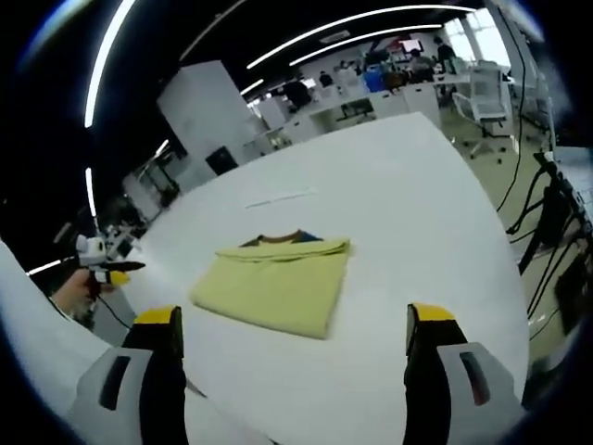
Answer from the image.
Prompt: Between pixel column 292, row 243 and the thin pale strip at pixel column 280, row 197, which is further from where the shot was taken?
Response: the thin pale strip at pixel column 280, row 197

